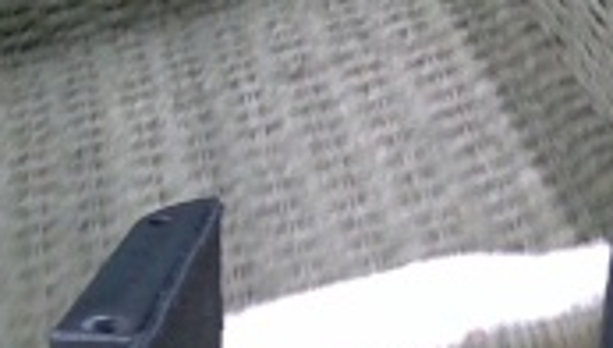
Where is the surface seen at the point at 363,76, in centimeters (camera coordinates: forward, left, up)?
(35.6, -2.6, 4.5)

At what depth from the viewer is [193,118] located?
0.350 metres

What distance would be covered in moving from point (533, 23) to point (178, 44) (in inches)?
6.68

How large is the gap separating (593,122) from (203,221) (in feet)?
0.876

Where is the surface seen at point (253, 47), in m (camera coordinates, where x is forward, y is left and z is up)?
(0.373, 0.025, 0.060)

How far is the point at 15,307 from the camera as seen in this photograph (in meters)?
0.301

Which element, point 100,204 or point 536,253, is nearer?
point 536,253

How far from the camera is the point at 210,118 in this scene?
349mm

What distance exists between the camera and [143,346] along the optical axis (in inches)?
2.74

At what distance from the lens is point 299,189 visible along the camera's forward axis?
1.054 feet

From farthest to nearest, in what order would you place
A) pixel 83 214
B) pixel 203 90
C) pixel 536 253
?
pixel 203 90
pixel 83 214
pixel 536 253

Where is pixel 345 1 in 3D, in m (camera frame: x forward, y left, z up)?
(0.385, -0.020, 0.085)

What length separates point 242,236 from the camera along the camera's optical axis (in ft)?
1.019

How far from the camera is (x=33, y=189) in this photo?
1.100ft

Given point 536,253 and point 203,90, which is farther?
point 203,90

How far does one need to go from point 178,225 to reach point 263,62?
0.279m

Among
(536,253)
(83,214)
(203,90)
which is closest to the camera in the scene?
(536,253)

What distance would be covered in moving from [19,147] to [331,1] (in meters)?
0.163

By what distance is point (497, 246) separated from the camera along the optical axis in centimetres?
29.5

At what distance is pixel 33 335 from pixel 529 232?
0.194 m

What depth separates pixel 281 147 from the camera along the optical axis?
33.5 centimetres

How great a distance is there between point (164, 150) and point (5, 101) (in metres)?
0.086
